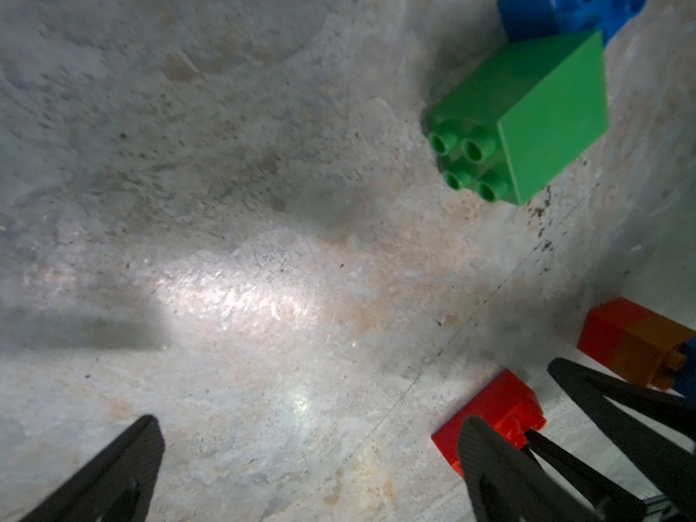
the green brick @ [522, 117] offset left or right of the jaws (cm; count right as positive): 6.2
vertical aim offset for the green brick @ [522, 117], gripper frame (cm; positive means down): -7.8
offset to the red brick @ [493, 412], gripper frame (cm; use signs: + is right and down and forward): 11.1, 8.2, 6.5
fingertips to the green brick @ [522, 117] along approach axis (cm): 3.5
